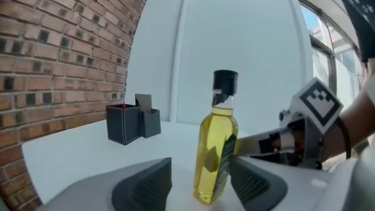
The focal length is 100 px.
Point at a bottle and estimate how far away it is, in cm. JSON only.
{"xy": [216, 146], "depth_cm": 11.0}
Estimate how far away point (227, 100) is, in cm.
11.5
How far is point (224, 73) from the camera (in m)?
0.112
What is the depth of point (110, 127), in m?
0.261
